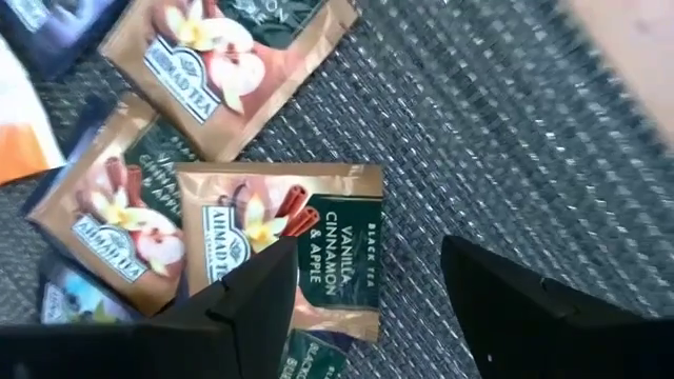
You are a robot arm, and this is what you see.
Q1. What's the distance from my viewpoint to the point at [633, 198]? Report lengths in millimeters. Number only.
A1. 105

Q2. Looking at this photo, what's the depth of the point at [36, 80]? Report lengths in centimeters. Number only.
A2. 14.8

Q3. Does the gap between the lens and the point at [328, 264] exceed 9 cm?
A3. yep

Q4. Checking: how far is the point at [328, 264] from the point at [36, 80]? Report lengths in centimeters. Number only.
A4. 15.0

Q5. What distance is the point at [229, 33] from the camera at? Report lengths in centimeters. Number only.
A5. 12.1

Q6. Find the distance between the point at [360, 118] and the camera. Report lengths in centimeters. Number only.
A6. 12.0

